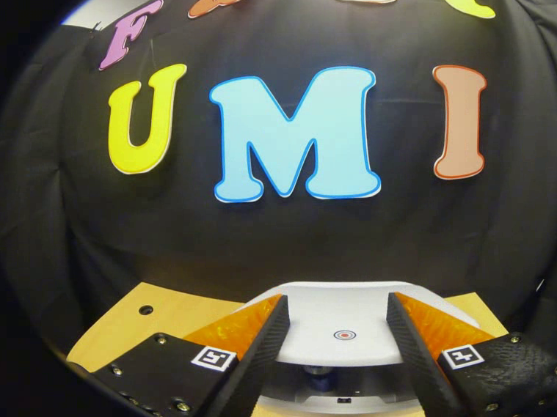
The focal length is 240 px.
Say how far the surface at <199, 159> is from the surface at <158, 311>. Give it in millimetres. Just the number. 516
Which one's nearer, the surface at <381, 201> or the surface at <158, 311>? surface at <381, 201>
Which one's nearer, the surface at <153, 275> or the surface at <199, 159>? surface at <199, 159>
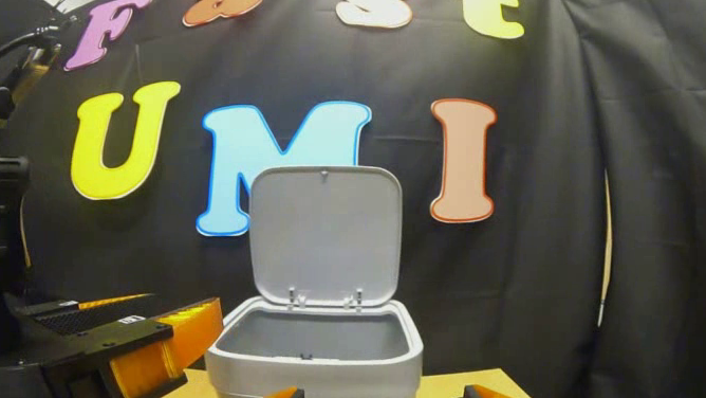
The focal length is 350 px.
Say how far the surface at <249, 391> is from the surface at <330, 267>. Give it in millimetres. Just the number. 212
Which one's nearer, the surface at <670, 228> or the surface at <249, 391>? surface at <249, 391>
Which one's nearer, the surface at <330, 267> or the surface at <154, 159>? surface at <330, 267>
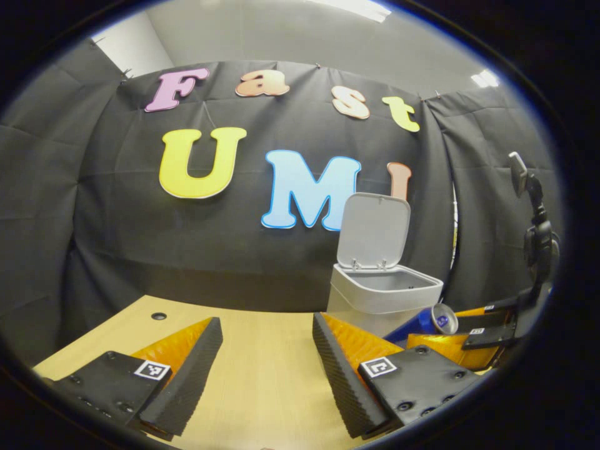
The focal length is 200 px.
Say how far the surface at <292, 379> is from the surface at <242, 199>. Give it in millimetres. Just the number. 688
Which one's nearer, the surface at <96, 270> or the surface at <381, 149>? surface at <96, 270>
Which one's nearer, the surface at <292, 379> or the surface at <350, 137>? surface at <292, 379>
